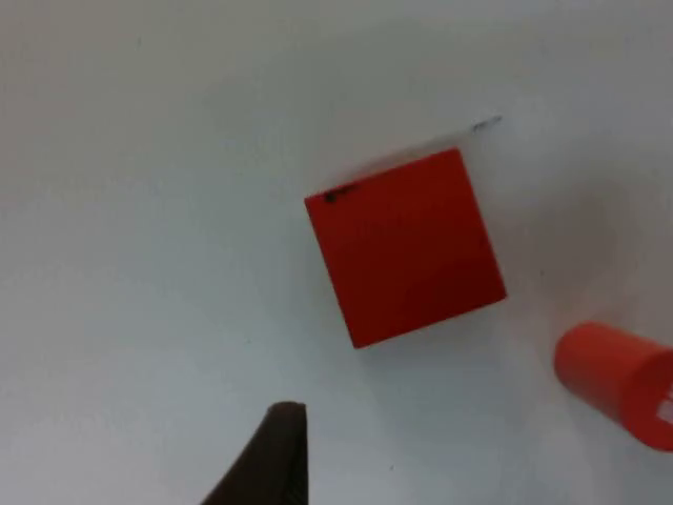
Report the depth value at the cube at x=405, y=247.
around 19.3cm
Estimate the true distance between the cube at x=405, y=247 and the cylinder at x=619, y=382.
around 7.3cm
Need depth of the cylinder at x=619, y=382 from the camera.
around 18.7cm
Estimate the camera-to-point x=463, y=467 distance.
around 24.6cm
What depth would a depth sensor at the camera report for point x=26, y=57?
around 23.7cm
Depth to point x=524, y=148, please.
around 24.2cm
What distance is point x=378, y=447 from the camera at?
around 24.5cm
